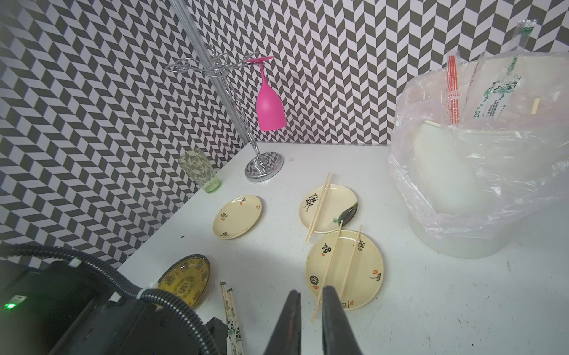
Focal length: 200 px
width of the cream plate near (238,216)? Approx. 149 mm
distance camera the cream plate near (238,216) Approx. 570 mm
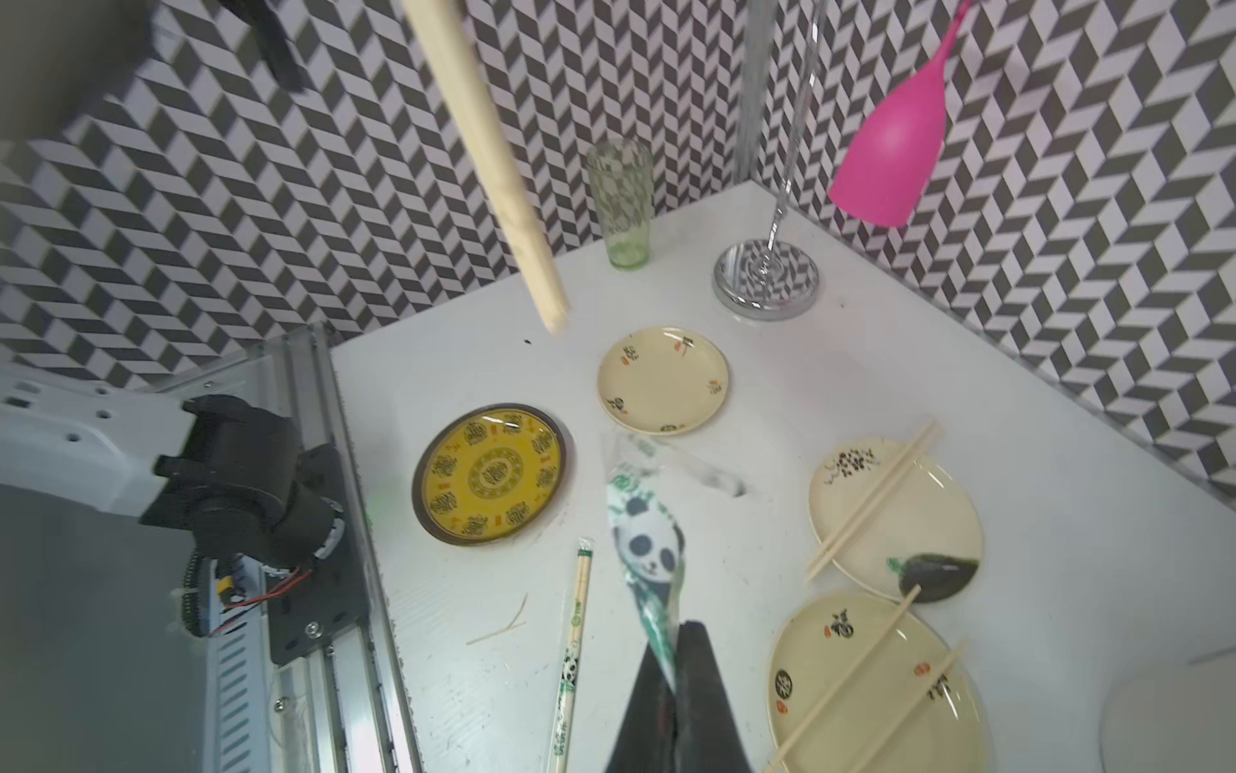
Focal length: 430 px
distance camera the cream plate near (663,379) Approx. 531 mm
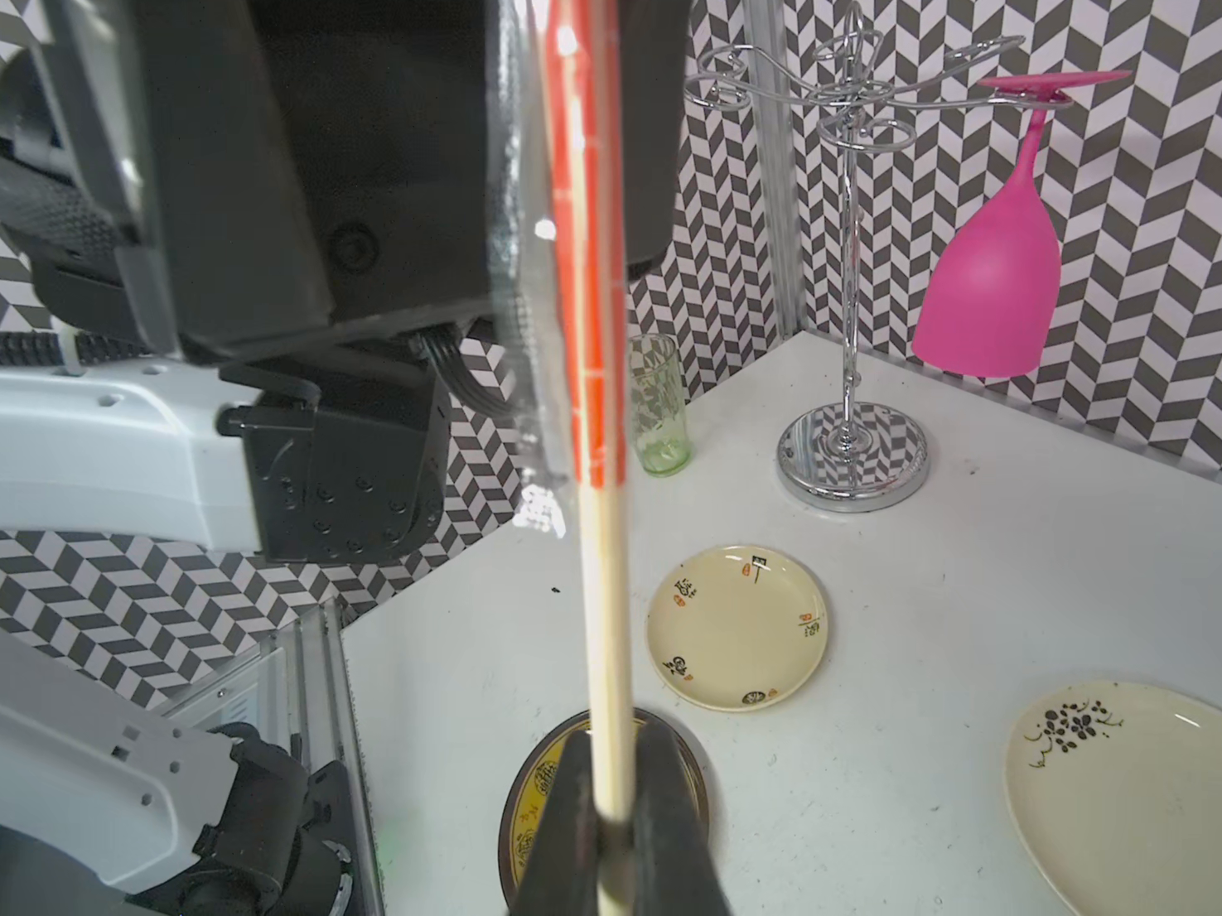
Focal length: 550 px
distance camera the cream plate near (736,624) Approx. 483 mm
